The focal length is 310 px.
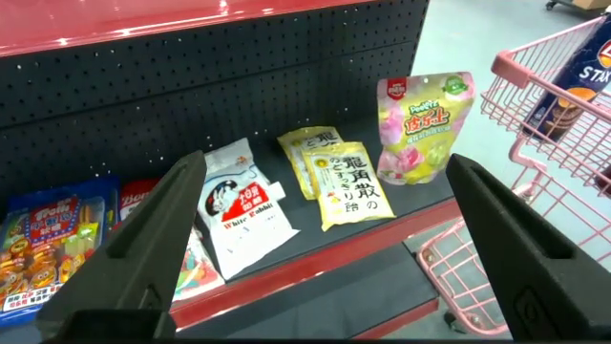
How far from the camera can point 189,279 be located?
18.09 inches

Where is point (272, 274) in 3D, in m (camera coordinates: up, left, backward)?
(-0.153, 0.051, -0.494)

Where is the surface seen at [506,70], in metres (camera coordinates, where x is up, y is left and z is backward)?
(0.181, -0.338, -0.518)

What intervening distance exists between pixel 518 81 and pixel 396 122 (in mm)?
207

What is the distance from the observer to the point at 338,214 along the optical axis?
1.748 feet

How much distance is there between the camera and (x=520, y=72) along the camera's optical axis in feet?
1.628

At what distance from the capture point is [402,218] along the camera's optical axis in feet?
1.826

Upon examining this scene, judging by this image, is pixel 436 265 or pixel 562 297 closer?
pixel 562 297

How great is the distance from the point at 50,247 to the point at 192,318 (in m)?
0.249

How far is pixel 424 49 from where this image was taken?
7.574ft

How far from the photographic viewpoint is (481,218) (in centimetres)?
10.5

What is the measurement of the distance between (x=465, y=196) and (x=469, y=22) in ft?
10.288

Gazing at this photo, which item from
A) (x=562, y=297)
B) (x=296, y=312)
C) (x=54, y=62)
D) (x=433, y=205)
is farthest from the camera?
(x=296, y=312)

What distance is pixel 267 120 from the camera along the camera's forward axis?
654mm

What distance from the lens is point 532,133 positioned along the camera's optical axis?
0.545m

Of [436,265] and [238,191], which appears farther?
[436,265]

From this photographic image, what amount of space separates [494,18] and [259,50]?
2979 mm

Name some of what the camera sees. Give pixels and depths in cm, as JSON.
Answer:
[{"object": "pink-green pouch", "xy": [420, 115], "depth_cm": 52.8}, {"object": "white plastic snack bag", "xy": [239, 204], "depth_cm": 52.1}]
